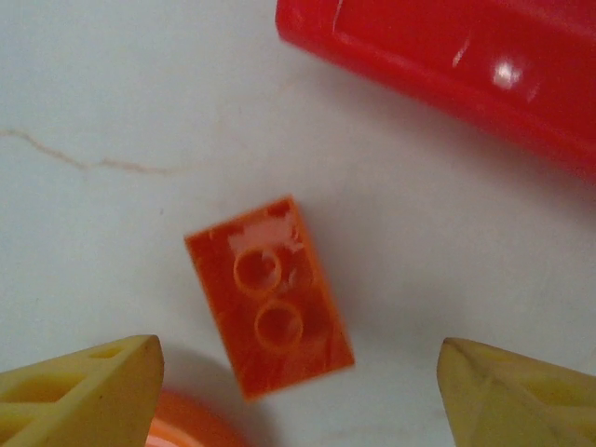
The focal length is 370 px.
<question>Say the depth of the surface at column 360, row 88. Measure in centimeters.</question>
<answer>roughly 12 centimeters</answer>
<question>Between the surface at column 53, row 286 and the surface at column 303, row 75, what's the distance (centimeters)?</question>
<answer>roughly 11 centimeters</answer>
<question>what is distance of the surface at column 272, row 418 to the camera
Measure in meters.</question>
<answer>roughly 0.12 meters</answer>
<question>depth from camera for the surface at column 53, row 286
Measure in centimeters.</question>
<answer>roughly 13 centimeters</answer>
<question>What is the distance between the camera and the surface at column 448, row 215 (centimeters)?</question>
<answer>roughly 11 centimeters</answer>
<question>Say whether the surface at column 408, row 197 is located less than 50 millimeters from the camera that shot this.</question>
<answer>no</answer>
